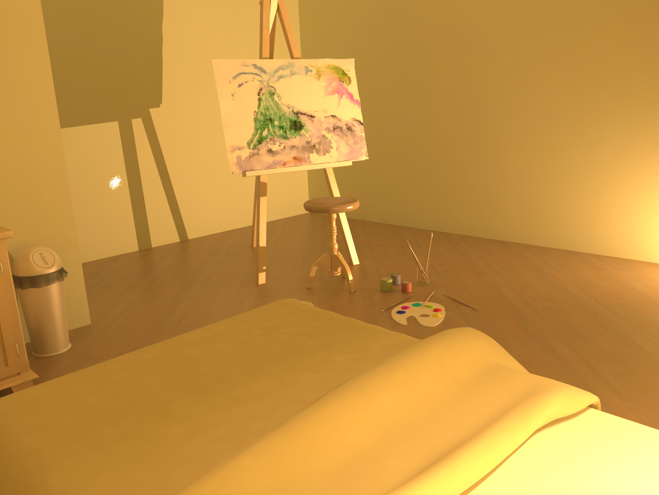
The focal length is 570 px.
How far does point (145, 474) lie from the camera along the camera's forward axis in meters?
1.16

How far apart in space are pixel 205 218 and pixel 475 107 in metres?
2.57

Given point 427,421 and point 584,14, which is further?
point 584,14

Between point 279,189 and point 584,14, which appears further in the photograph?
point 279,189

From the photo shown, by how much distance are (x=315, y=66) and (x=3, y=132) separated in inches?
79.1

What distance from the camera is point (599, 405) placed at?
1.42 meters

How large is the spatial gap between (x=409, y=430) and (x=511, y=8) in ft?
12.5

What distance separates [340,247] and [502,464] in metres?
3.47

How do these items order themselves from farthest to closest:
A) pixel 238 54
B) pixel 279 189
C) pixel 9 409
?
pixel 279 189 > pixel 238 54 > pixel 9 409

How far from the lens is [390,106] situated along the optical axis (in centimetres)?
515

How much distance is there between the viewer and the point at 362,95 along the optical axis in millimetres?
5351

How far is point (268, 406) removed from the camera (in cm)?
140

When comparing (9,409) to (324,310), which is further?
(324,310)

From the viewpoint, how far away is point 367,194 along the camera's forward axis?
18.2 feet

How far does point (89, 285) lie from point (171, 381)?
2.66 metres

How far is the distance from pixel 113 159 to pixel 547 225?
11.3 ft

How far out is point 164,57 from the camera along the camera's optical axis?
4.78 metres

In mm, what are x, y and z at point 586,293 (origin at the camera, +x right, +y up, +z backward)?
(1499, -268, -3328)

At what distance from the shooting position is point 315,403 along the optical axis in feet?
4.18

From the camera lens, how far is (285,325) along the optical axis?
1918mm

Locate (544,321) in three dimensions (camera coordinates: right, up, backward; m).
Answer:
(1.11, -0.38, -2.94)

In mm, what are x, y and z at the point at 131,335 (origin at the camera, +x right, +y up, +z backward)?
(-1045, -464, -3013)

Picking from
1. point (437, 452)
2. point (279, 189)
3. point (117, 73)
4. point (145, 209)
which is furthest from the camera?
point (279, 189)
